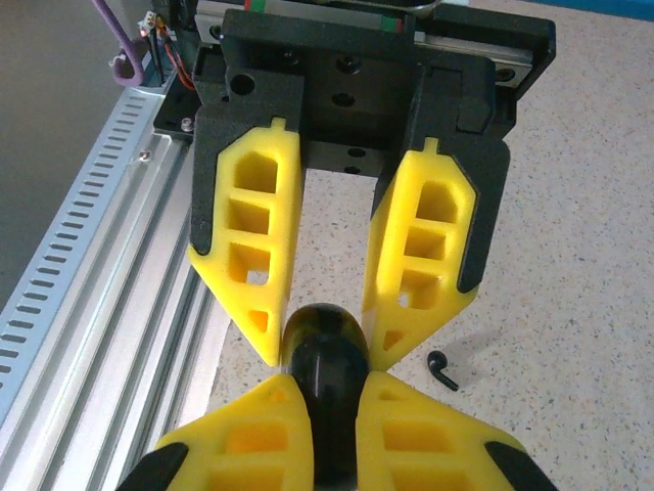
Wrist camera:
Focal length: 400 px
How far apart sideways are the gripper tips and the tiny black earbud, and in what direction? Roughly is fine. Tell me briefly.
Looks like 8 cm to the right.
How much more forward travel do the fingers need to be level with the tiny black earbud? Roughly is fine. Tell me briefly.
Roughly 17 cm.
